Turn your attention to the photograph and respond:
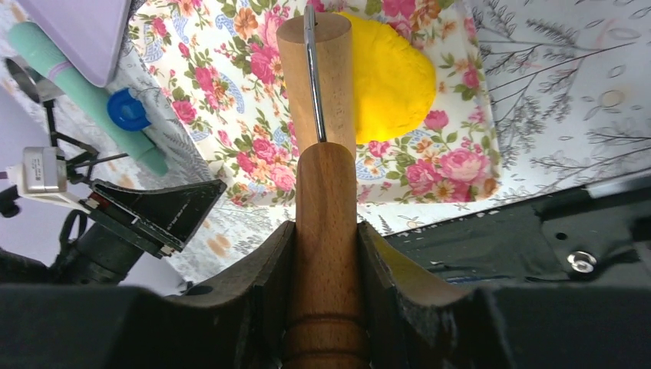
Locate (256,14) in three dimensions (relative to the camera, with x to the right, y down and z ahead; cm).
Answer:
(-5.3, -12.8, 24.4)

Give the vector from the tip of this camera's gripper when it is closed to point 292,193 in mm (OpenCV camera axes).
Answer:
(-37, -13, 194)

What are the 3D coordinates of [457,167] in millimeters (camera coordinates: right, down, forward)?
(91, -14, 234)

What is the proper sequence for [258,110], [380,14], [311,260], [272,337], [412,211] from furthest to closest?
[258,110]
[412,211]
[380,14]
[311,260]
[272,337]

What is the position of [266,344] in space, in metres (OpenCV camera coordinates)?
(-0.017, 0.042, 0.088)

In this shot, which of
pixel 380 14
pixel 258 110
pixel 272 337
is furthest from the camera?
pixel 258 110

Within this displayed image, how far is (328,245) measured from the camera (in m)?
0.120

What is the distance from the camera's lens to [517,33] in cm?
17.2

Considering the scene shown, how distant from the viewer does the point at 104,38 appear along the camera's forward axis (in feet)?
1.185

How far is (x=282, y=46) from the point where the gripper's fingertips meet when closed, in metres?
0.097

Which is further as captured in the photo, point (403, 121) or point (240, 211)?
point (240, 211)

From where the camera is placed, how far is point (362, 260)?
120 millimetres

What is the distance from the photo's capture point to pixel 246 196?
39.1cm

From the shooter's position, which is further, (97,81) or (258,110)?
(97,81)

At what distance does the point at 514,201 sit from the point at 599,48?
10.2 centimetres

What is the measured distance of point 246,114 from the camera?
0.311m

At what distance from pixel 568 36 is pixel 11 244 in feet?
2.996

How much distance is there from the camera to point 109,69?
37.6 cm

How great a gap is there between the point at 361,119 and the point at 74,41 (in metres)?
0.399

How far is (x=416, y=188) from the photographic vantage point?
0.257m

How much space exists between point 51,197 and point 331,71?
290 millimetres

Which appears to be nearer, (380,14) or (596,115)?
(596,115)

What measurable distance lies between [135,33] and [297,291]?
12.88 inches

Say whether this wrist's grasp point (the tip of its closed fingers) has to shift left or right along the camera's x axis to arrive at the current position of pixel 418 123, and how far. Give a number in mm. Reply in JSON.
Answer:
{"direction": "right", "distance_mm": 60}

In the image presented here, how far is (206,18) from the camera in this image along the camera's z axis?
0.270 metres

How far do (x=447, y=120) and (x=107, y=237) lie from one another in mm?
325

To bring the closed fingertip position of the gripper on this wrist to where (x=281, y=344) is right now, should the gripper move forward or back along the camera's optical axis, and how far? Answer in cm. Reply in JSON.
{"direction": "back", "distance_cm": 4.0}
